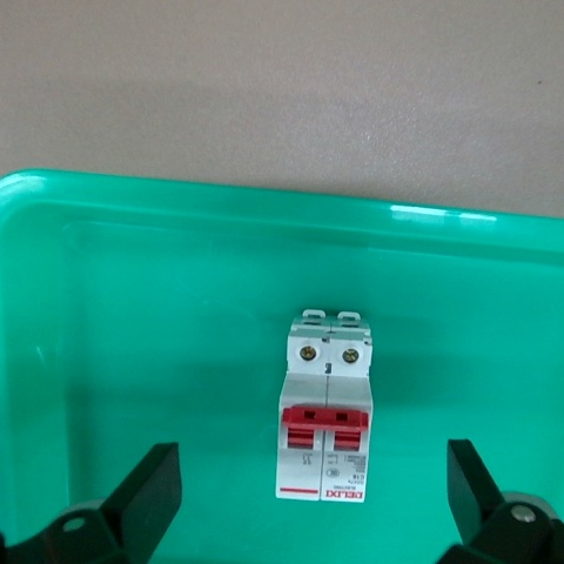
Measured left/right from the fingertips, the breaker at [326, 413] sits 4 mm to the right.
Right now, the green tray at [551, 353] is 140 mm from the gripper tips.
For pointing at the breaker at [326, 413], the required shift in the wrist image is up.
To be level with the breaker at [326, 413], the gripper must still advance 6 mm.
